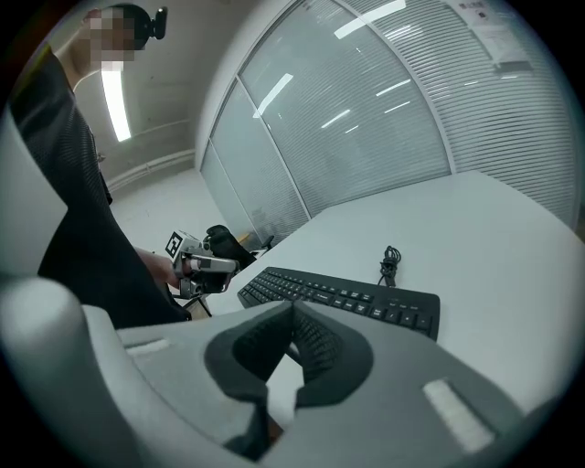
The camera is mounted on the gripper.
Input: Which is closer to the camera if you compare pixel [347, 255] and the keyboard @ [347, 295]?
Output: the keyboard @ [347, 295]
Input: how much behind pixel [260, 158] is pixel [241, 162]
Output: 21.1 centimeters
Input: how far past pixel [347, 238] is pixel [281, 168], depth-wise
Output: 74.7 centimeters
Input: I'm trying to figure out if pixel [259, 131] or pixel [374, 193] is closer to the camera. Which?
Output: pixel [374, 193]
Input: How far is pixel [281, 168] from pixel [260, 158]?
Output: 30.8 centimeters
